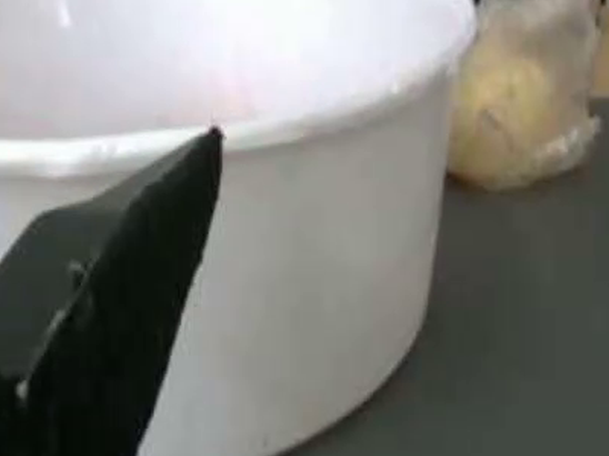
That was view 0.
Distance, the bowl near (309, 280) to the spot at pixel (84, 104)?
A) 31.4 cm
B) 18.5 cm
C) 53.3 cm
B) 18.5 cm
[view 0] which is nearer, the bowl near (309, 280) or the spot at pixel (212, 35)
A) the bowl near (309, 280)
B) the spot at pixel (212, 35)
A) the bowl near (309, 280)
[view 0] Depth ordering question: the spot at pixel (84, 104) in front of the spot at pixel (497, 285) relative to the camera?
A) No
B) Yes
A) No
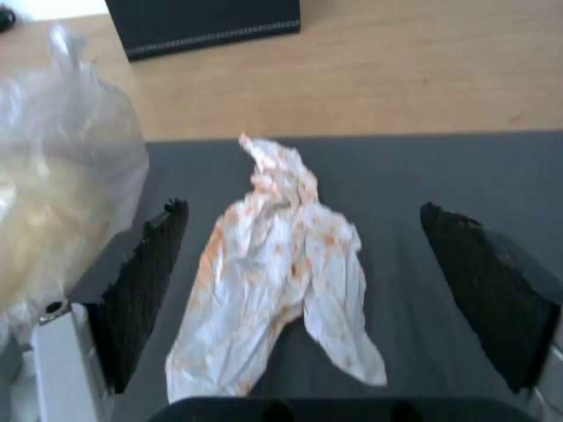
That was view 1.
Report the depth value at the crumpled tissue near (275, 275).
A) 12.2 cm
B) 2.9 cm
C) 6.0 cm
A) 12.2 cm
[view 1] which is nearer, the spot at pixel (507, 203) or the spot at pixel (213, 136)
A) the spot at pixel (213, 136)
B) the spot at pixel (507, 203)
B) the spot at pixel (507, 203)
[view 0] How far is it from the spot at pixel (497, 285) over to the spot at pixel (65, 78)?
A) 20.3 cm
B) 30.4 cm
A) 20.3 cm
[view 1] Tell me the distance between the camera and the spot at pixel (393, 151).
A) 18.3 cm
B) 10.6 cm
A) 18.3 cm
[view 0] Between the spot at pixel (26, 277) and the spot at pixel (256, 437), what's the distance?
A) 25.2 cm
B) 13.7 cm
B) 13.7 cm
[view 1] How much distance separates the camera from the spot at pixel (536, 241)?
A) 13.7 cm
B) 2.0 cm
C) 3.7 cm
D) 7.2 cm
A) 13.7 cm
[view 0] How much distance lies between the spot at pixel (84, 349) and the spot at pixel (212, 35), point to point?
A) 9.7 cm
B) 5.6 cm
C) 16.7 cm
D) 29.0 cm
D) 29.0 cm
